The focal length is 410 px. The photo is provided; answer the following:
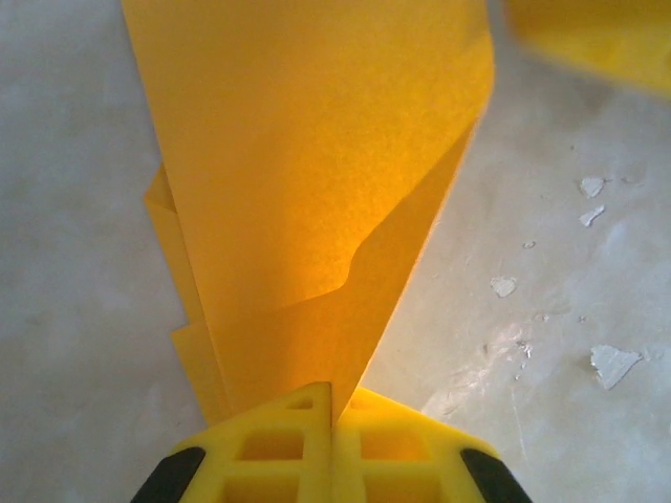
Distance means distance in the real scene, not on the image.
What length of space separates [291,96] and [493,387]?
0.342 ft

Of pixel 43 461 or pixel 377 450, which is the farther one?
pixel 43 461

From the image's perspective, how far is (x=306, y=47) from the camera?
124 mm

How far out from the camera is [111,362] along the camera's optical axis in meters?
0.108

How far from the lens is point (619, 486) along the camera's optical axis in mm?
123

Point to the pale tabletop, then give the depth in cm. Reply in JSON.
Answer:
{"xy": [73, 210], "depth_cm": 11.1}

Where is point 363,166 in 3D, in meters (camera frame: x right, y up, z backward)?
(0.010, 0.027, -0.123)

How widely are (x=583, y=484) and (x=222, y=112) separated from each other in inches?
6.00

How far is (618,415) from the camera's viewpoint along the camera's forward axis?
0.126 meters

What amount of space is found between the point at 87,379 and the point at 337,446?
0.076 m

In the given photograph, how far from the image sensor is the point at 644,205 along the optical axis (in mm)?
137

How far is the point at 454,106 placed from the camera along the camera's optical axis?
132 millimetres

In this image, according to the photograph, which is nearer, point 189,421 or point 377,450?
point 377,450

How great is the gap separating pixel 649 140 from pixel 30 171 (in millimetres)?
195

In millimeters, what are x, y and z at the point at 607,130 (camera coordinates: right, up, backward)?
(95, 43, -139)

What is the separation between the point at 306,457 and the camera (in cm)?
6.2

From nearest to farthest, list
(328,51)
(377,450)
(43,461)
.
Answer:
(377,450)
(43,461)
(328,51)

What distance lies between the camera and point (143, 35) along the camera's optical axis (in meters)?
0.119
